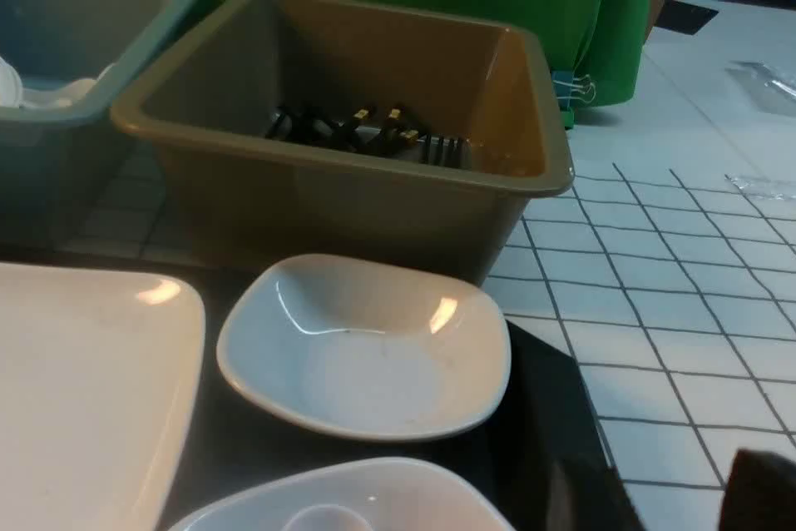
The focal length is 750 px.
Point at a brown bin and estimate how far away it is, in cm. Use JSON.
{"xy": [276, 198], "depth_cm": 37.1}
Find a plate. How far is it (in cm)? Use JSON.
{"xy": [362, 348], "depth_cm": 36.6}
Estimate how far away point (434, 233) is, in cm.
37.9
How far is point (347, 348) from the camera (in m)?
0.364
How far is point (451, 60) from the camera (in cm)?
58.4
